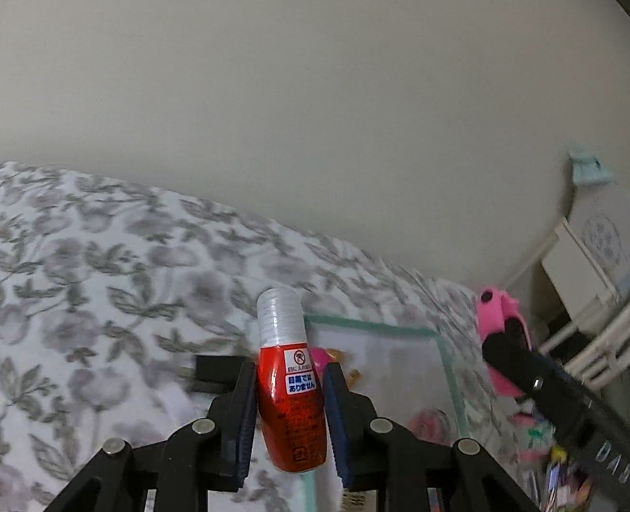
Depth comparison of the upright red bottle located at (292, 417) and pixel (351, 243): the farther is pixel (351, 243).
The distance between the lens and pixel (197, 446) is 6.3 centimeters.
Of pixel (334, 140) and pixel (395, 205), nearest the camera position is pixel (334, 140).
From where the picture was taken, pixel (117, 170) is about 43.4 centimeters away.
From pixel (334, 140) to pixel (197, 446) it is 44.7 centimeters.
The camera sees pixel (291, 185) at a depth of 48.1 centimeters.
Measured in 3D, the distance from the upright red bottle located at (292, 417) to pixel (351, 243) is 45.8 centimeters.
